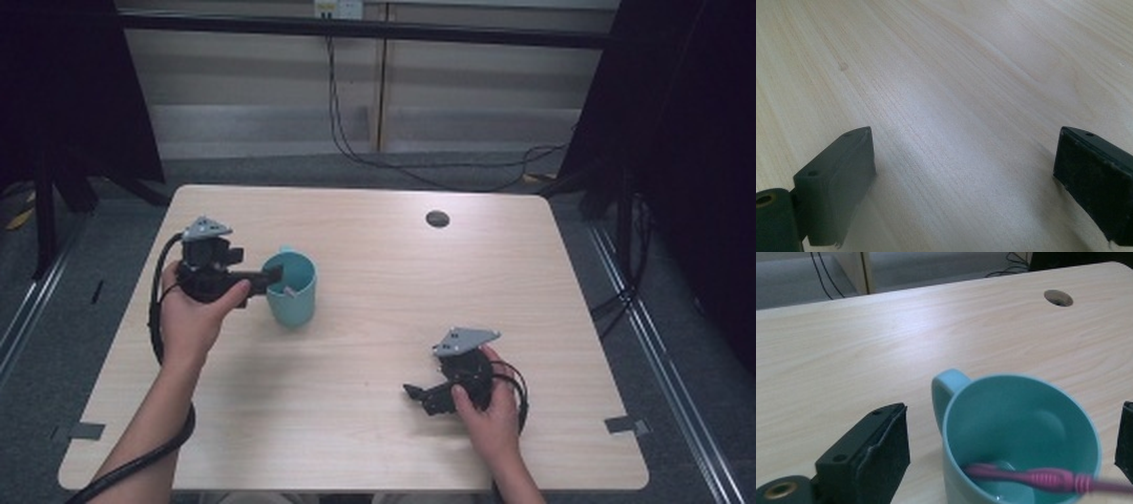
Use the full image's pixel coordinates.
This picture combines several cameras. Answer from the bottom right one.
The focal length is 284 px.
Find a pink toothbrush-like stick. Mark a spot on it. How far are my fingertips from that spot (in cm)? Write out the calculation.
Where the fingertips would meet: pixel (1009, 419), depth ≈ 11.4 cm
Pink toothbrush-like stick: pixel (1035, 478), depth ≈ 16.2 cm
Ahead = object depth - fingertip depth = 16.2 - 11.4 = 4.8 cm
Right of the fingertips ≈ 1.9 cm
Down from the fingertips ≈ 3.7 cm
Straight-line distance = √(ahead² + right² + down²) = √(4.8² + 1.9² + 3.7²) = 6.4 cm
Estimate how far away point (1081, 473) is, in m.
0.161
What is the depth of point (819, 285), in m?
1.413
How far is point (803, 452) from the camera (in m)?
0.230
